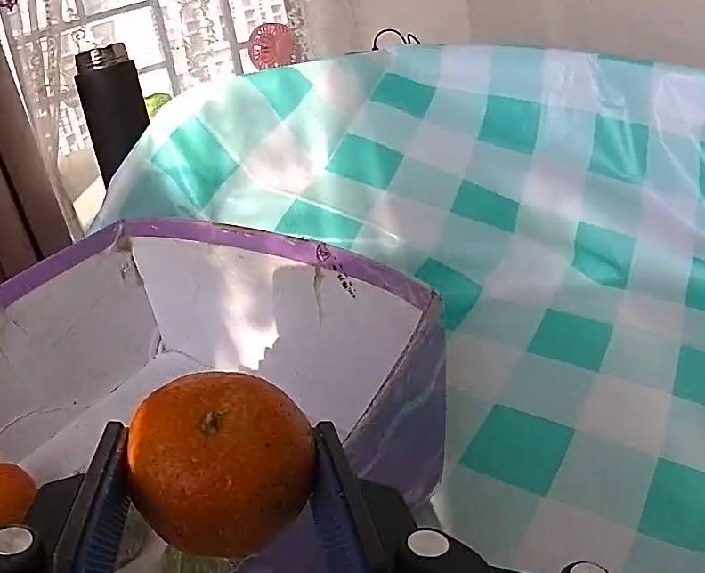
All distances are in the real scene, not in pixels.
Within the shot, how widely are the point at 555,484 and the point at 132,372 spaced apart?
1.014 feet

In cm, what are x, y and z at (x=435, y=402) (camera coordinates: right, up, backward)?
(3.9, -5.2, -24.4)

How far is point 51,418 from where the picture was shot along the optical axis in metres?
0.341

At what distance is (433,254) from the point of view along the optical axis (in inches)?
16.87

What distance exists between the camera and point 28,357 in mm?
321

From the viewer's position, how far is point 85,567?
0.068 metres

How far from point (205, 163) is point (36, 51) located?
2.374ft

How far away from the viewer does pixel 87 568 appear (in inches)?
2.73

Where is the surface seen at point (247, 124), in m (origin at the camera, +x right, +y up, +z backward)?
(-0.081, 0.131, -0.422)

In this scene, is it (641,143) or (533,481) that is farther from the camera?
(641,143)

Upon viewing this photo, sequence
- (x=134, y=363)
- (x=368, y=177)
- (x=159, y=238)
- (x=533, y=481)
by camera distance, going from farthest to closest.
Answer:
(x=368, y=177), (x=134, y=363), (x=159, y=238), (x=533, y=481)

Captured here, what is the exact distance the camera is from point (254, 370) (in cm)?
36.5

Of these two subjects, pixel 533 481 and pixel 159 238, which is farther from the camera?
pixel 159 238

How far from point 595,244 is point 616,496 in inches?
9.85

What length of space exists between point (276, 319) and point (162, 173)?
153 mm

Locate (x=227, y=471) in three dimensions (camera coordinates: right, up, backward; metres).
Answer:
(-0.022, -0.035, -0.097)

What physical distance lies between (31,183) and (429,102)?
0.617 m

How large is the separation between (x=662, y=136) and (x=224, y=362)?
0.435 meters

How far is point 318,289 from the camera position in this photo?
0.986 ft

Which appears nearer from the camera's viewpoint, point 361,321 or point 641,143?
point 361,321

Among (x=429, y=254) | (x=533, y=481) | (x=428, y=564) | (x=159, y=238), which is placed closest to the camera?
(x=428, y=564)

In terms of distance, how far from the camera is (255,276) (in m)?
0.326

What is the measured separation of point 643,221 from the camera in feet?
1.467
